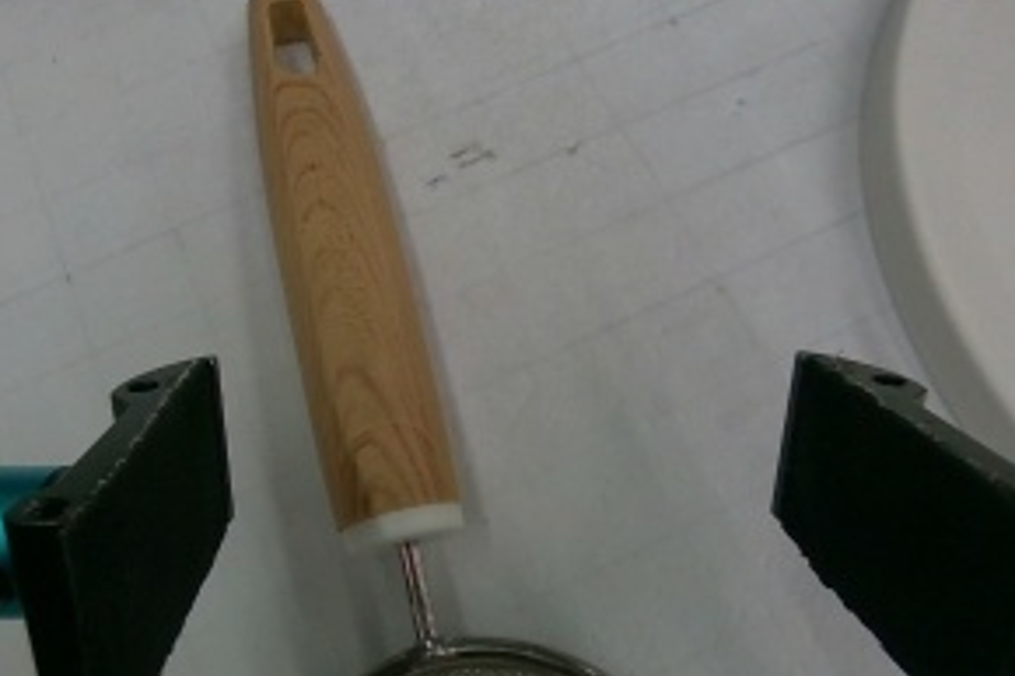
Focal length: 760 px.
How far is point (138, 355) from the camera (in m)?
0.151
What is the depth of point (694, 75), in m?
0.163
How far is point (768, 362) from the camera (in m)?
0.142
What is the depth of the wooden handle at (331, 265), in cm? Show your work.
Actual span ≈ 2.1 cm
Opposite edges: (283, 276), (399, 251)
Span in the image = √((399 - 283)² + (276 - 251)²) = 119 px
Distance from the camera = focal length × actual span / span in the image = 760 × 2.1 / 119 = 13.4 cm
